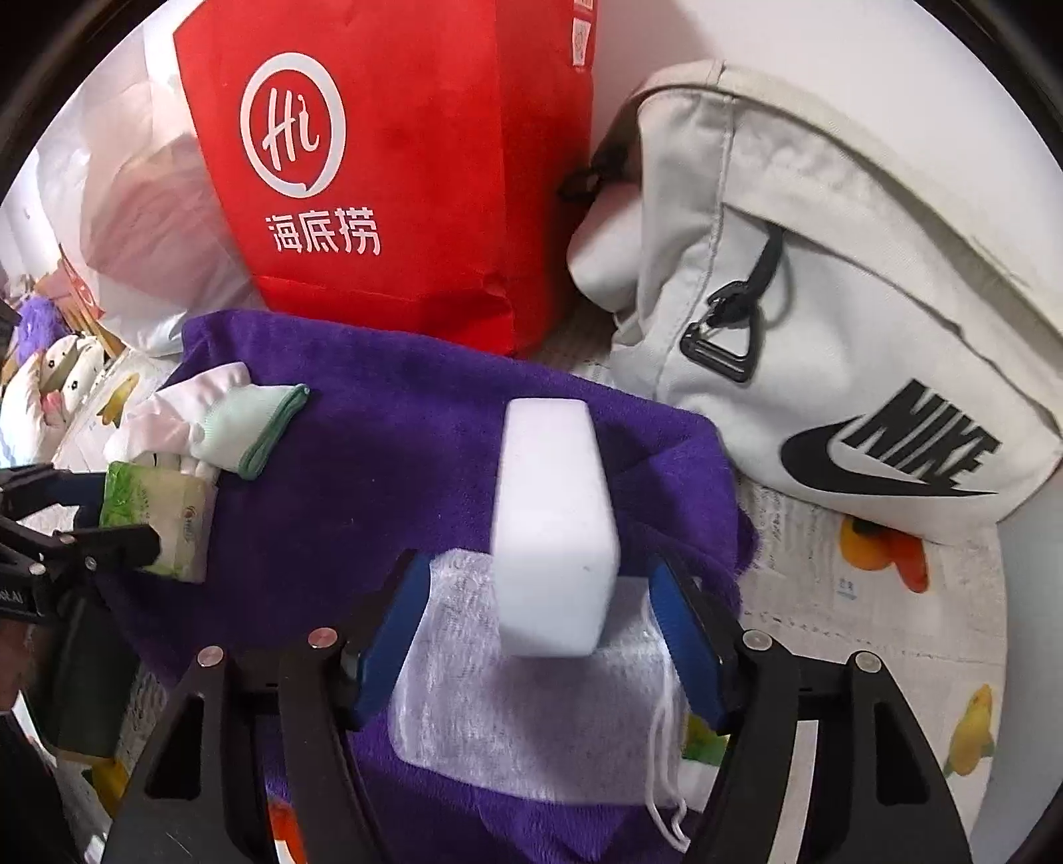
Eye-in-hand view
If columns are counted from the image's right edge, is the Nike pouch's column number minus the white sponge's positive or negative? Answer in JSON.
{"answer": "negative"}
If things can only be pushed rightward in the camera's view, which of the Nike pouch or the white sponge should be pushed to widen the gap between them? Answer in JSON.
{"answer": "the Nike pouch"}
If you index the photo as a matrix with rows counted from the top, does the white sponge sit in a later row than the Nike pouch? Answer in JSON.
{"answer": "yes"}
